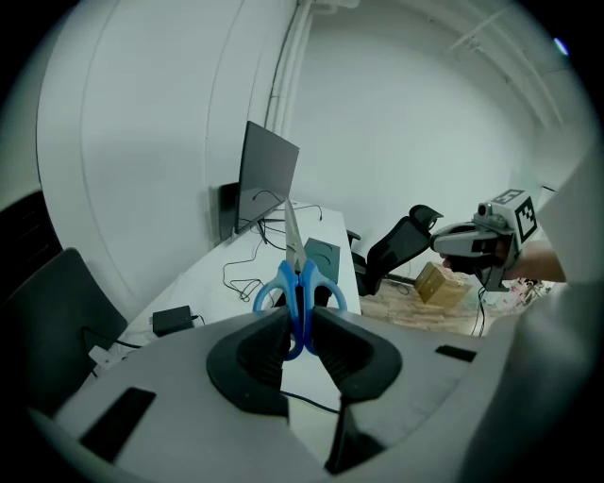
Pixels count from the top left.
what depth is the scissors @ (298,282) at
Approximately 11.9 cm
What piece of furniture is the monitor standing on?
The monitor is standing on the white desk.
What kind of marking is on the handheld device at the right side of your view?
A black-and-white square marker pattern
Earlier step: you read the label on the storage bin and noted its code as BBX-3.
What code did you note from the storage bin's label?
BBX-3
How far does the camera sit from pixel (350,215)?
Approximately 143.9 cm
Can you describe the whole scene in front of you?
I'm in a room with pale walls and a long white desk that has a monitor, some cables and a few small items on it. My gripper is in the foreground, with a pair of scissors at its jaws. To the right there is a black office chair, a cardboard box on the floor, and someone's arm with another handheld device.
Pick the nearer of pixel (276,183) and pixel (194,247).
Pixel (194,247)
